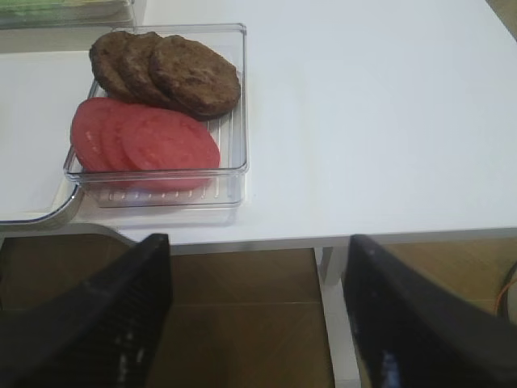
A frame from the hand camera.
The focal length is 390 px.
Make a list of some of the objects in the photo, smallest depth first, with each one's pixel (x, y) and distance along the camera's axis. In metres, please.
1. red tomato slice: [111, 146], 0.303 m
2. red tomato slice: [89, 120], 0.310 m
3. red tomato slice: [157, 139], 0.321 m
4. clear plastic bin: [224, 187], 0.336 m
5. brown burger patty: [133, 69], 0.341 m
6. brown burger patty: [106, 54], 0.350 m
7. brown burger patty: [191, 73], 0.366 m
8. white cutting board: [40, 93], 0.409 m

